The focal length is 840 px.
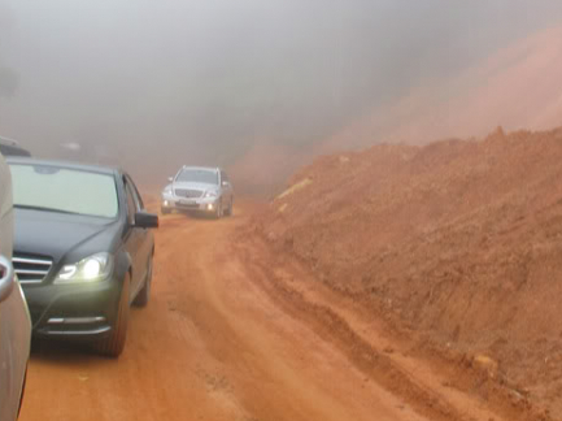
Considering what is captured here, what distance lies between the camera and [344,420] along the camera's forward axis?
6196 millimetres

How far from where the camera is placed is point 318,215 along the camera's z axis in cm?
1743

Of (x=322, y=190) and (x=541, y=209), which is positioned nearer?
(x=541, y=209)

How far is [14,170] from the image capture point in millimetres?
8550

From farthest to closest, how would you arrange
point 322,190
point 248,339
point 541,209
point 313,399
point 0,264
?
point 322,190 → point 541,209 → point 248,339 → point 313,399 → point 0,264

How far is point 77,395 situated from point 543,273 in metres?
5.05

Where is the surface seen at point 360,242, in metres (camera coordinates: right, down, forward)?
(1.30, 0.52, 13.75)

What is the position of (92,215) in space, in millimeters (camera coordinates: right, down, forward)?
(-1800, 45, 8077)

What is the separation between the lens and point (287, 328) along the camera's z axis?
9.48m

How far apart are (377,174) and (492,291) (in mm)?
10463

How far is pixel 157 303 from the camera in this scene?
10.4 meters

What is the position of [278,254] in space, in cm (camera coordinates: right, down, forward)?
(-5, 81, 1567)

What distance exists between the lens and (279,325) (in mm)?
9596

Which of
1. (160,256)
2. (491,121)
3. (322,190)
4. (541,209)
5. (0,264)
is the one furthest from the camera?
(491,121)

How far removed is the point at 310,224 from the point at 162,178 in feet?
90.0

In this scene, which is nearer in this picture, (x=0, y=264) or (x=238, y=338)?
(x=0, y=264)

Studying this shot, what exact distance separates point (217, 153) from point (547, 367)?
48488 millimetres

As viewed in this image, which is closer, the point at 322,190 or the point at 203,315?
the point at 203,315

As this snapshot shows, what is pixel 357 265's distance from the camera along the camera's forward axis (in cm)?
1236

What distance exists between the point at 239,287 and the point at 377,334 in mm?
3375

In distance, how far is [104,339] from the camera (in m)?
7.00

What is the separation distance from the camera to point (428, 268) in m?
10.5

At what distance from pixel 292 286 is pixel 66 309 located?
5745 millimetres
